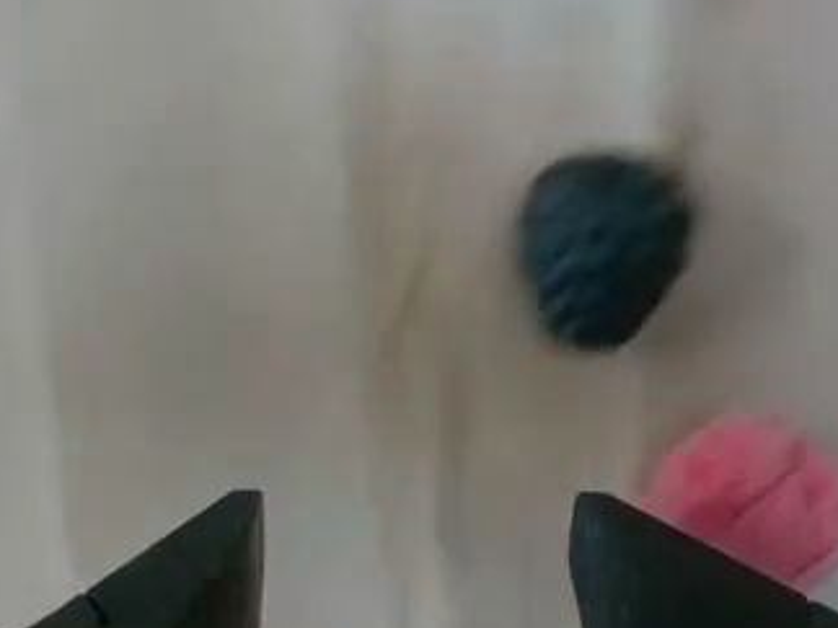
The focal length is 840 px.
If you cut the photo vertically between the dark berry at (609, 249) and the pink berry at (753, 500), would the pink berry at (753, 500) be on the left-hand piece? No.
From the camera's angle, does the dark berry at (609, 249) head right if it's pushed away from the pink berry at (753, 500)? No.
